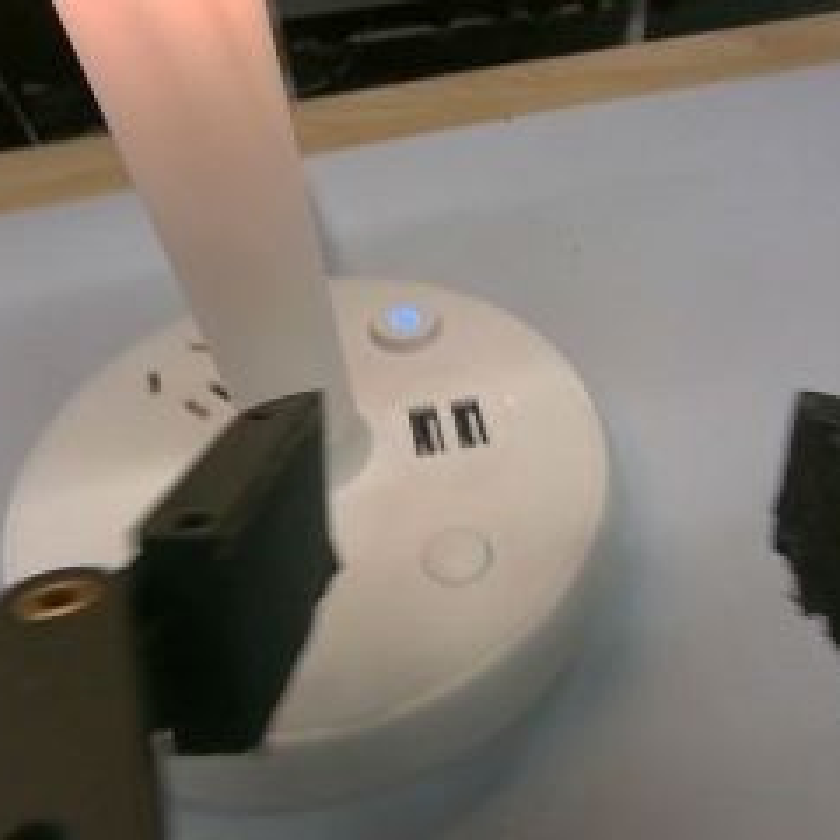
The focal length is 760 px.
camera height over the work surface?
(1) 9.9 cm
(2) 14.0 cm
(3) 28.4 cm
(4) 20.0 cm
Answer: 2
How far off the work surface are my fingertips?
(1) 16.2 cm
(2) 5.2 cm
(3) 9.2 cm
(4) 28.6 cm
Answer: 2
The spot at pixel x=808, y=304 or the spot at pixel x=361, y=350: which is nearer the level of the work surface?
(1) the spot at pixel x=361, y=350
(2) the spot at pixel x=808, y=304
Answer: 2
